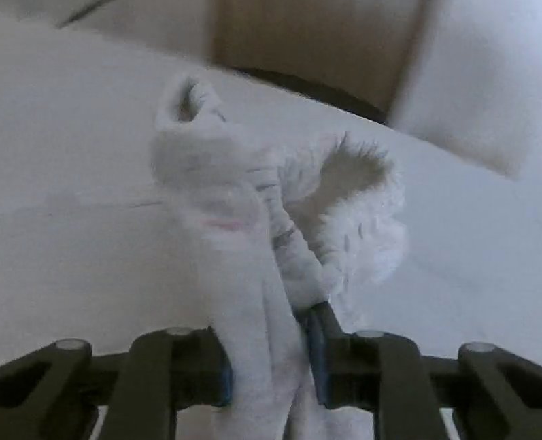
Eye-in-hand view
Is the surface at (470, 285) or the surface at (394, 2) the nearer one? The surface at (470, 285).
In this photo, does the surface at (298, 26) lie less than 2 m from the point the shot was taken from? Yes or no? Yes.
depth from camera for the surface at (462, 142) About 1.103 m.
